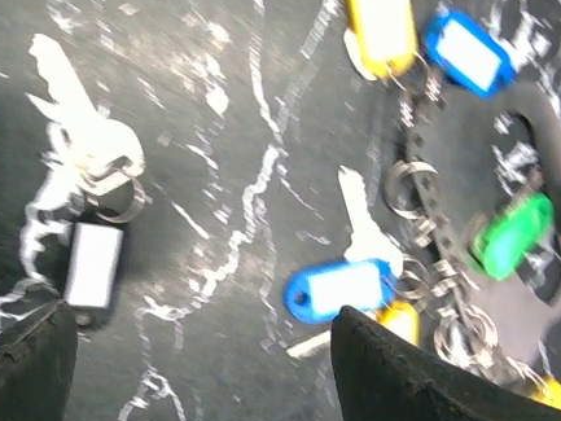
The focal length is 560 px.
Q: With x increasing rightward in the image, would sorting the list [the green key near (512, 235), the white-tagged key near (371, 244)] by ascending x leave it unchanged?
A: No.
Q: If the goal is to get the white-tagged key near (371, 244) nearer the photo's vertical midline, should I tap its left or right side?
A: Right.
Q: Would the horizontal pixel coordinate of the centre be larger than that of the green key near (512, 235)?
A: No.
